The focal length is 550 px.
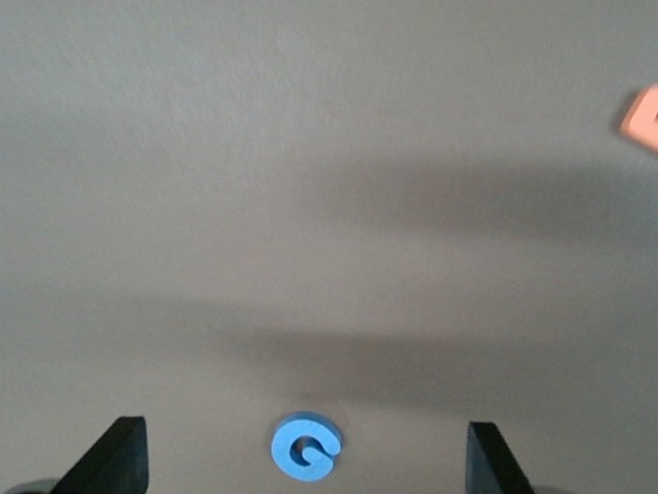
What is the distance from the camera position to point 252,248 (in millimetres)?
253

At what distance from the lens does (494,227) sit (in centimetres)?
24.1

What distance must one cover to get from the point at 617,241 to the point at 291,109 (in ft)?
0.51

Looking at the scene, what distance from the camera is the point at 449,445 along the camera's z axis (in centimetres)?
26.5

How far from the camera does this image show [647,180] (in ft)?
0.76

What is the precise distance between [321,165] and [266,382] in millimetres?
108

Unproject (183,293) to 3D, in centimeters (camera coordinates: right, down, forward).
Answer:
(-6.9, 2.2, 26.1)

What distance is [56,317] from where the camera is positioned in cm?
26.9

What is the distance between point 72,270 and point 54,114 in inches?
2.88

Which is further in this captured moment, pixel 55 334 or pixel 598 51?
pixel 55 334

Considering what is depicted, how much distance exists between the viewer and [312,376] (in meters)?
0.26

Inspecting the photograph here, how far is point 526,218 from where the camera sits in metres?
0.24

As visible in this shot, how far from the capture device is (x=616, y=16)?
219 mm

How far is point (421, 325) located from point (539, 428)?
77mm

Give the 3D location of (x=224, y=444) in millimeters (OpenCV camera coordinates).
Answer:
(-52, 99, 276)

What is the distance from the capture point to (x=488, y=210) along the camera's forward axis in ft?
0.79

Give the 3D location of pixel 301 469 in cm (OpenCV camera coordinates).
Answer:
(-1.3, 10.8, 26.6)

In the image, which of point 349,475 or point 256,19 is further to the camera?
point 349,475

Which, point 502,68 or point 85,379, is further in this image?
point 85,379

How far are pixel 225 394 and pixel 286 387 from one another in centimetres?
3.1

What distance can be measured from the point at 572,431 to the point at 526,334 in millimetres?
55
